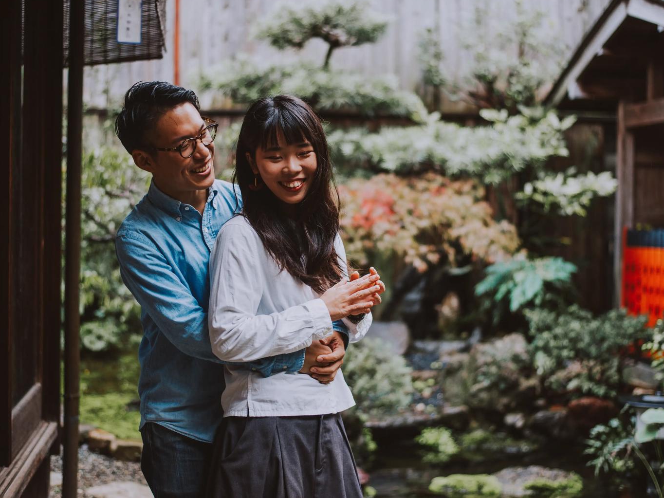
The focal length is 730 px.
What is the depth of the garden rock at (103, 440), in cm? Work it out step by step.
Endpoints: (86, 437), (116, 448)
Physical size: about 23.3 cm
Apparent size = sqrt((116 - 86)^2 + (448 - 437)^2) = 32 px
Depth = focal length * physical size / apparent size = 730 * 23.3 / 32 = 531.5 cm
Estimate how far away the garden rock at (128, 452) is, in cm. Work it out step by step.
Endpoints: (112, 451), (141, 451)
Physical size: about 20.9 cm
Apparent size = 141 - 112 = 29 px
Depth = focal length * physical size / apparent size = 730 * 20.9 / 29 = 526.1 cm
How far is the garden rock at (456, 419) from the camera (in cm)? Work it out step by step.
Endpoints: (439, 419), (470, 419)
Physical size: about 27.9 cm
Apparent size = 470 - 439 = 31 px
Depth = focal length * physical size / apparent size = 730 * 27.9 / 31 = 657.0 cm
